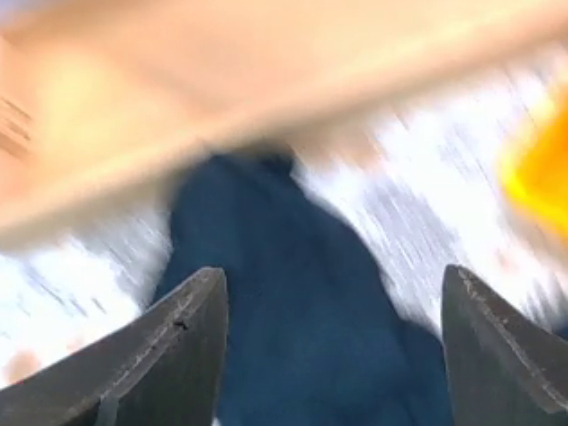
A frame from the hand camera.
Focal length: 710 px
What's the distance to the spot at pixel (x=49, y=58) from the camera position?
about 72.8 centimeters

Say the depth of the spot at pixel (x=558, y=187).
about 45.6 centimeters

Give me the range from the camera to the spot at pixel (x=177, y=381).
about 10.6 centimeters

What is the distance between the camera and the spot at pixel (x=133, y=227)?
about 60.8 centimeters

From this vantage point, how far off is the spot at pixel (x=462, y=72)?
about 50.4 centimeters

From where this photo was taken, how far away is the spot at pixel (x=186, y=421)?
about 11.1 centimeters

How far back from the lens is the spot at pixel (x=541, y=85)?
about 50.0 centimeters

